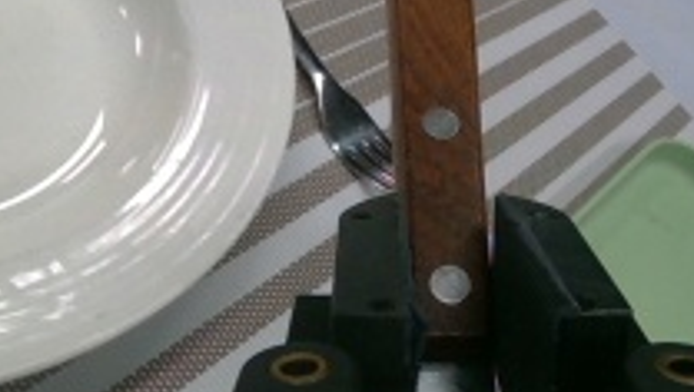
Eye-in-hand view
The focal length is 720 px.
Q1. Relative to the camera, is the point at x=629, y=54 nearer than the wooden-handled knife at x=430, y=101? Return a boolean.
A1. False

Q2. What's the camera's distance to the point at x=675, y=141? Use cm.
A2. It's roughly 33.8 cm from the lens.

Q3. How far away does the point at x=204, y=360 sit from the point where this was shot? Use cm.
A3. Depth: 20.3 cm.

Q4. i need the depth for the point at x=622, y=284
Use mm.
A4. Somewhere near 288 mm.

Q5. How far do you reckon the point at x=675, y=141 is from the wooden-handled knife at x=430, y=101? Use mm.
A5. Roughly 273 mm.

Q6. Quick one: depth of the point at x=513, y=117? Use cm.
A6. The point at x=513, y=117 sits about 31.8 cm away.

